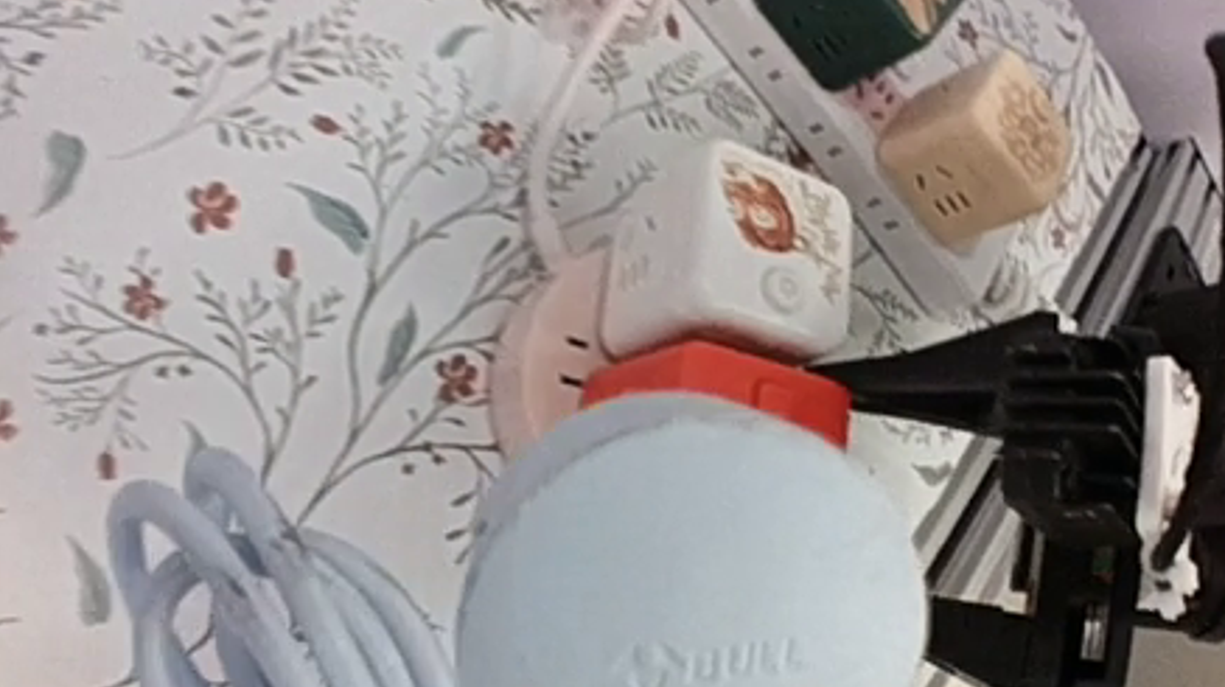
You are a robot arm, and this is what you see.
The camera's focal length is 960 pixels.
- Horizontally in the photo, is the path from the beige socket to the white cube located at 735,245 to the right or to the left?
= left
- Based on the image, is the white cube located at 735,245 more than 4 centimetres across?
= yes
